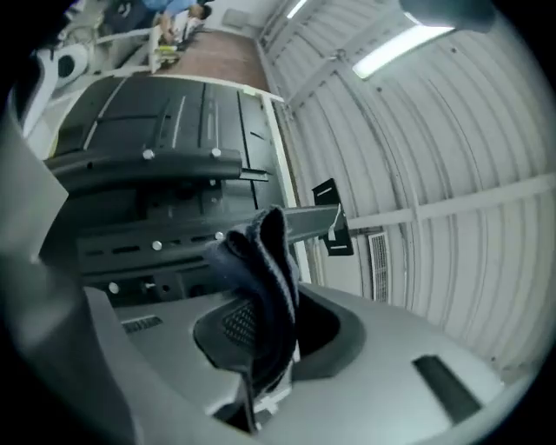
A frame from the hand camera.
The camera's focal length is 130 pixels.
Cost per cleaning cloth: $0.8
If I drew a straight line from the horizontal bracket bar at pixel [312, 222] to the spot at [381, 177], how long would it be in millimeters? 1328 millimeters
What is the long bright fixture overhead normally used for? Lighting the room
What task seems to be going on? Gripping a dark folded cloth
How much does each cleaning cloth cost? Each cleaning cloth costs $0.8.
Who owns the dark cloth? Can't tell from the photo
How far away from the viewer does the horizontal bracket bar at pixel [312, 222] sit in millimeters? 289 millimeters
